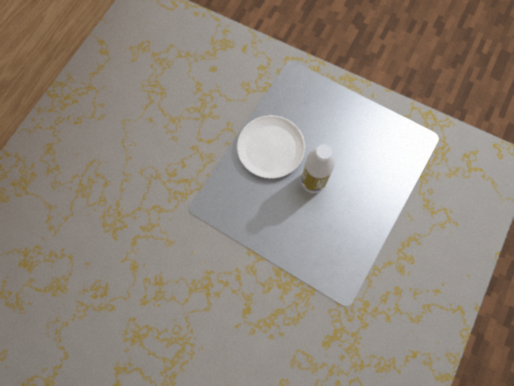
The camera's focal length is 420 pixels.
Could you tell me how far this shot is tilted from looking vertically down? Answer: 17 degrees
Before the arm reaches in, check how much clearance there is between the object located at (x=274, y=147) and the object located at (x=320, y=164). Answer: 2 cm
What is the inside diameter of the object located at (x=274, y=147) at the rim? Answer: 15 cm
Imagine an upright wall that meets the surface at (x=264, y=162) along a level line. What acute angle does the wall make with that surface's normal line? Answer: 0 degrees
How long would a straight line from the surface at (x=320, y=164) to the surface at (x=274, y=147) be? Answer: 20 cm
